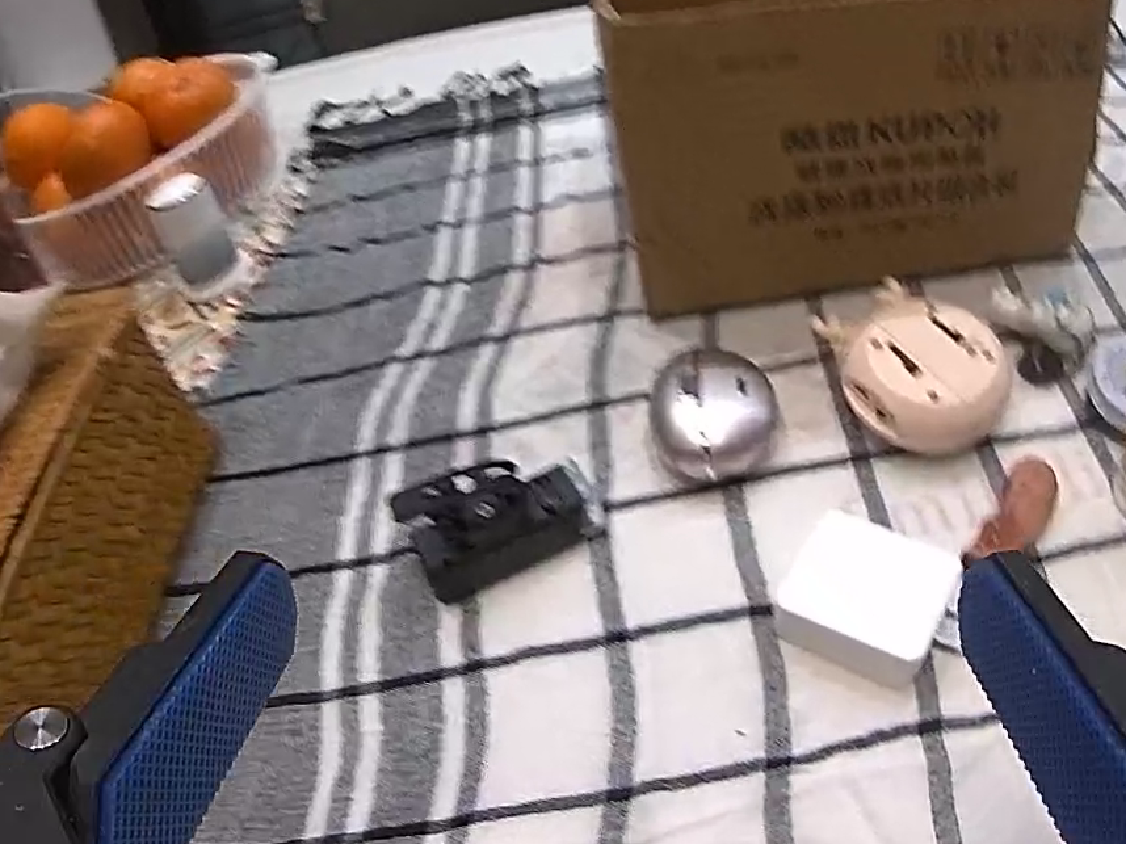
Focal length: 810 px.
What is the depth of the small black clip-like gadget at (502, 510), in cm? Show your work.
Physical span ≈ 7.0 cm
Opposite edges: (415, 554), (580, 472)
Apparent span = √((580 − 415)² + (554 − 472)²) = 184 px
Depth = focal length × physical span ÷ apparent span = 810 × 7.0 ÷ 184 = 30.8 cm
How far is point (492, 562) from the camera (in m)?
0.28
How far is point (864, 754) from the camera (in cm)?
22.3
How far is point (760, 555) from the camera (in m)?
0.29
